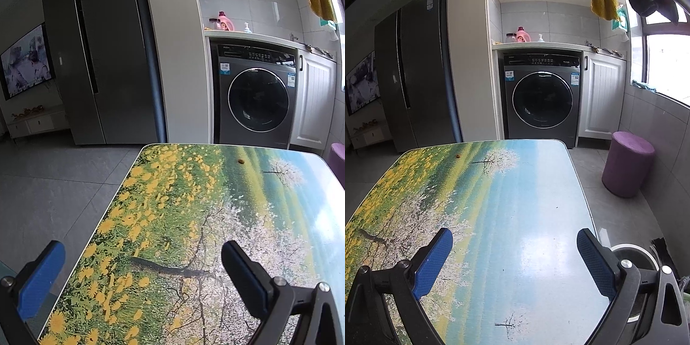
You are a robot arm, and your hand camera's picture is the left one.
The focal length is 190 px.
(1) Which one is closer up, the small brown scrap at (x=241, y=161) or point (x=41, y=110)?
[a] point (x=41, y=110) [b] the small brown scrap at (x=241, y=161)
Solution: [b]
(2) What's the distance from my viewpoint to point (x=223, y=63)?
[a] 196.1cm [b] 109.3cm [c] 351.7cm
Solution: [b]
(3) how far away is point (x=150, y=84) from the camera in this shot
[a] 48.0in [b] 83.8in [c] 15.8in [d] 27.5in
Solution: [a]
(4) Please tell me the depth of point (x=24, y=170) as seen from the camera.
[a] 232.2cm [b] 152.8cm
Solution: [b]
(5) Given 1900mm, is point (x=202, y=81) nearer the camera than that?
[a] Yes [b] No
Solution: [a]
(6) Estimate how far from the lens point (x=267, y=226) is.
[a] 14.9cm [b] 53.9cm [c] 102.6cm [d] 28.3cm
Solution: [d]
